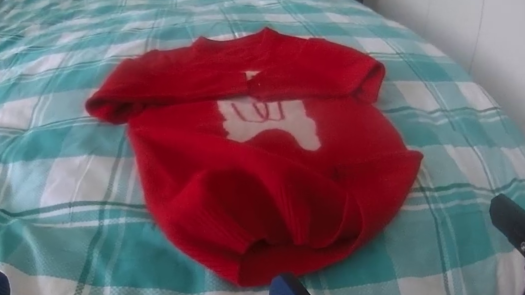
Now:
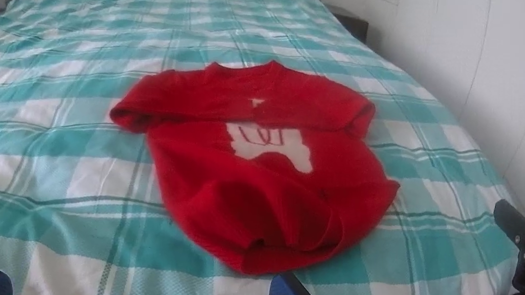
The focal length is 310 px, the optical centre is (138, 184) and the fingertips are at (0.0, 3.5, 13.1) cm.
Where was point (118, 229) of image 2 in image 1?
[94, 240]
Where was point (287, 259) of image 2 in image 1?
[297, 261]
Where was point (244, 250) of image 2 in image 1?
[241, 256]
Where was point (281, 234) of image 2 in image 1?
[286, 230]
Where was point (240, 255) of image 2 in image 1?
[236, 263]
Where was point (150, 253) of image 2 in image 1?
[128, 267]
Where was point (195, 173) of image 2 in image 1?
[180, 165]
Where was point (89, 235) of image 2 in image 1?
[60, 250]
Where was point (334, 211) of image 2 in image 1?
[350, 195]
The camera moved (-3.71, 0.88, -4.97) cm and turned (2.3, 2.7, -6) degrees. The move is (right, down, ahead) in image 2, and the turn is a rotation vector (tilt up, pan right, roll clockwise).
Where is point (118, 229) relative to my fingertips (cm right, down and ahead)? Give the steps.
Match in image 1: (94, 240)
Lens distortion: small
Corrected for the turn = (94, 240) rotated by (-2.3, -2.7, 6) degrees = (72, 248)
Disparity in x = 72 - 118 = -46 px
Pixels from centre = 72 - 138 = -66 px
Depth = (focal length * move right - pixels from centre * move ahead) / disparity = (310 * (-3.71) - (-66) * (-4.97)) / (-46) = (-1150.1 - 328.02) / (-46) = -1478.12 / (-46) = 32.1 cm
Right of the camera = (x - centre x) * depth / focal length = (118 - 138) * 32.1 / 310 = -2.1 cm
Down from the camera = (y - centre y) * depth / focal length = (229 - 184) * 32.1 / 310 = 4.7 cm
Offset = (right, down, depth) - fingertips = (-2.1, 4.7, 32.1) - (0.0, 3.5, 13.1) = (-2.1, 1.2, 19.0) cm
Between the fingers? no
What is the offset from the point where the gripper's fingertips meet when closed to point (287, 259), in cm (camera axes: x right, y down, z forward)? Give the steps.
Match in image 1: (297, 261)
Lens distortion: large, but it mostly cancels out here
Corrected for the turn = (297, 261) rotated by (-2.3, -2.7, 6) degrees = (271, 288)
Disparity in y = 288 - 259 = 29 px
Pixels from centre = 288 - 184 = 104 px
Depth = (focal length * move down - pixels from centre * move ahead) / disparity = (310 * 0.88 - 104 * (-4.97)) / 29 = (272.8 - (-516.88)) / 29 = 789.68 / 29 = 27.2 cm
Right of the camera ~ 14.5 cm
Down from the camera ~ 7.3 cm
Offset = (right, down, depth) - fingertips = (14.5, 7.3, 27.2) - (0.0, 3.5, 13.1) = (14.5, 3.8, 14.1) cm
Between the fingers? no
